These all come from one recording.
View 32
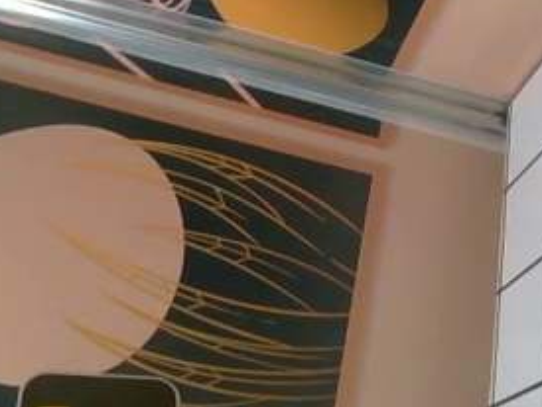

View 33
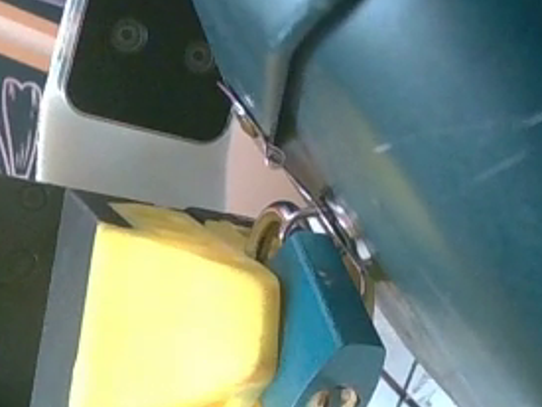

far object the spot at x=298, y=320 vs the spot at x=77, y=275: the spot at x=77, y=275
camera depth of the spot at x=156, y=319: 121 mm
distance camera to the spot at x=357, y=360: 107 mm
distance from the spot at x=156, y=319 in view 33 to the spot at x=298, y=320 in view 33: 23 mm
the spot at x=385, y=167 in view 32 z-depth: 802 mm
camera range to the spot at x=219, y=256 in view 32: 735 mm
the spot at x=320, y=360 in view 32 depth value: 705 mm
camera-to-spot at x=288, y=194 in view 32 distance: 773 mm
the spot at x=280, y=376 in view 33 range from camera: 115 mm
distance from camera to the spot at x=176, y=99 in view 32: 797 mm
